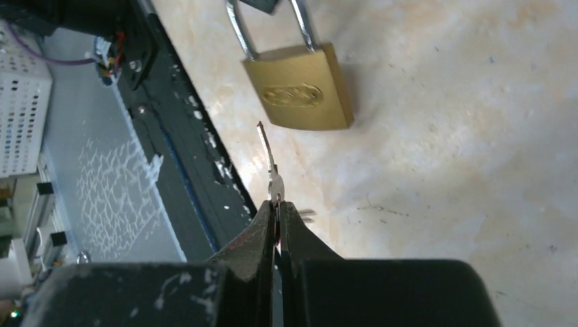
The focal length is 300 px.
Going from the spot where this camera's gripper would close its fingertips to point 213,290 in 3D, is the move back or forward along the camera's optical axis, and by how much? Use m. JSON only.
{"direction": "back", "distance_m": 0.117}

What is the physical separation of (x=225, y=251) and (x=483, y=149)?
0.133 meters

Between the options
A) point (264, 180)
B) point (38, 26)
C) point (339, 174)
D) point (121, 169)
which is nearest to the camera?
point (339, 174)

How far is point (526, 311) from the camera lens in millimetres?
139

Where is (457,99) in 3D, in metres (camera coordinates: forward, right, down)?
(0.149, 0.086, -0.034)

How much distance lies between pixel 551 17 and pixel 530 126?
0.151ft

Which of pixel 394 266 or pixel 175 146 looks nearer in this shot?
pixel 394 266

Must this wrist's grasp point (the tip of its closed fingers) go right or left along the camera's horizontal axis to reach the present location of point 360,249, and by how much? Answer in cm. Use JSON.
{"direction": "right", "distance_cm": 5.0}

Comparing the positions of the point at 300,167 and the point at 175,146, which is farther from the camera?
the point at 175,146

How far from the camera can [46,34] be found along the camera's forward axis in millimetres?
312

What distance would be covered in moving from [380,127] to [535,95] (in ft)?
0.238

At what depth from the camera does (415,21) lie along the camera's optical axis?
15.8 centimetres

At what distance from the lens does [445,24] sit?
0.490 ft

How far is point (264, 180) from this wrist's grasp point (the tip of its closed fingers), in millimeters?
94

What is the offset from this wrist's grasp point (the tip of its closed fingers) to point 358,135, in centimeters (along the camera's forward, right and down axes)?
(3.6, 4.8, -3.9)

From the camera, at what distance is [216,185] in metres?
0.278

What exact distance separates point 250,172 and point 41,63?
23.25 inches

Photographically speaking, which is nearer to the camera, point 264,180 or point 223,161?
point 264,180

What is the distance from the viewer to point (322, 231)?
0.686 feet

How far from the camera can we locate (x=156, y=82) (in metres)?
0.330

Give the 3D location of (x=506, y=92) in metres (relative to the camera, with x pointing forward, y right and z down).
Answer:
(0.136, 0.102, -0.034)

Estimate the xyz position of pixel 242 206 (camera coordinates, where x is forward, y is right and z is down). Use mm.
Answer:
(258, -41, 36)

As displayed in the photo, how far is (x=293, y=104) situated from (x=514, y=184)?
125mm

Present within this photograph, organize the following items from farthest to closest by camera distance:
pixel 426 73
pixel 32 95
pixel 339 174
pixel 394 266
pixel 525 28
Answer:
pixel 32 95, pixel 339 174, pixel 426 73, pixel 525 28, pixel 394 266

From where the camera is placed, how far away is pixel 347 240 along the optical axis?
7.77 inches

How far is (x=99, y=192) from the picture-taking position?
0.460 metres

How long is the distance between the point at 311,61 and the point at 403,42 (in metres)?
0.053
